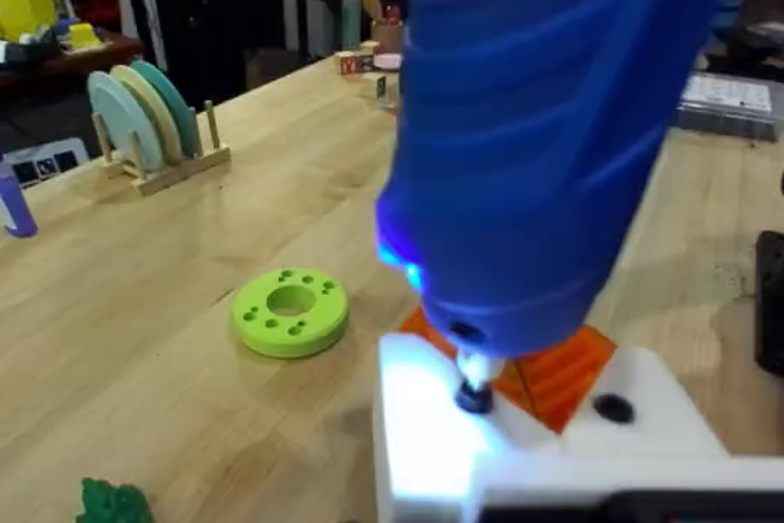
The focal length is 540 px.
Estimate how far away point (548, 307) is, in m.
0.13
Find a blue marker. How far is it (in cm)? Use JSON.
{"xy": [3, 193], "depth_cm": 49.6}
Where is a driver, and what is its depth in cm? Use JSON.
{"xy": [537, 156], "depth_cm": 10.0}
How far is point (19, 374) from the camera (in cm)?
38.2
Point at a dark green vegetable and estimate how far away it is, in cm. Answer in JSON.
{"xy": [111, 501], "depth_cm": 27.5}
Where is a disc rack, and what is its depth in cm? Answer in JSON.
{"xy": [155, 120], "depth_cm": 56.1}
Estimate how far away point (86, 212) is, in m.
0.56
